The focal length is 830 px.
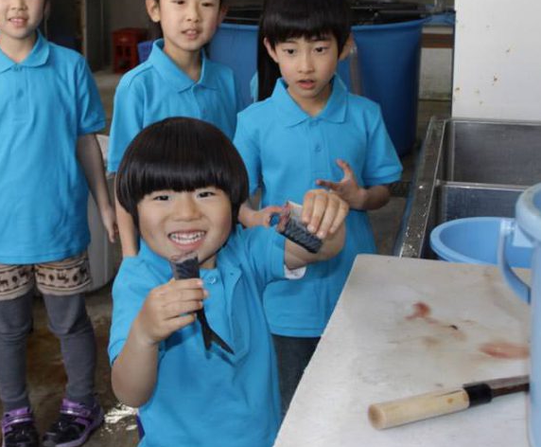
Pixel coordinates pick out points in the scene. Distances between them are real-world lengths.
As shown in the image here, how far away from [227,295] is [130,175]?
22 cm

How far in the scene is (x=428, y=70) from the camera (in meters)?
7.49

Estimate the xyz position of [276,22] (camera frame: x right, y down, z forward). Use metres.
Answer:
(0.01, -0.44, 1.82)

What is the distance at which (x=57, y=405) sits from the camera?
2.61m

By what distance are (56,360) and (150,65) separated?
1310mm

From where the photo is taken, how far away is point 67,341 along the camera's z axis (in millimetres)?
2377

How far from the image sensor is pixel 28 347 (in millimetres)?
3012

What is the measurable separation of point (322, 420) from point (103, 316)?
8.31ft

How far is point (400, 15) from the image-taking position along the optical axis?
567 centimetres

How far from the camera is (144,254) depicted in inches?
48.1

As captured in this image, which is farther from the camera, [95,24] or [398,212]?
[95,24]

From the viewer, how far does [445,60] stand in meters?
7.41

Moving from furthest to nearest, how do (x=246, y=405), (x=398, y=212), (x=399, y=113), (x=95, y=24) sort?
(x=95, y=24)
(x=399, y=113)
(x=398, y=212)
(x=246, y=405)

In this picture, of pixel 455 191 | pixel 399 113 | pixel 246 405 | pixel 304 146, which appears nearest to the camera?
pixel 246 405

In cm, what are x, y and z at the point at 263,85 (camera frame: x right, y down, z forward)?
(-2, -35, 213)

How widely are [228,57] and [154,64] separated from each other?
10.4ft

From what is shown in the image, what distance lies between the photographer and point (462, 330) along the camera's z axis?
0.98m

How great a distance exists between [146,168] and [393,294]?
0.39m

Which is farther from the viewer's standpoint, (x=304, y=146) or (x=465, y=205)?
(x=465, y=205)

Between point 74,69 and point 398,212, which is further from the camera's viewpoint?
point 398,212

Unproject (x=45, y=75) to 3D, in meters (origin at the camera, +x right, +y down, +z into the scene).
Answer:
(-0.59, -0.39, 2.21)

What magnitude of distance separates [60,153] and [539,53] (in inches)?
53.4

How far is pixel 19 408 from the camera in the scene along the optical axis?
93.1 inches
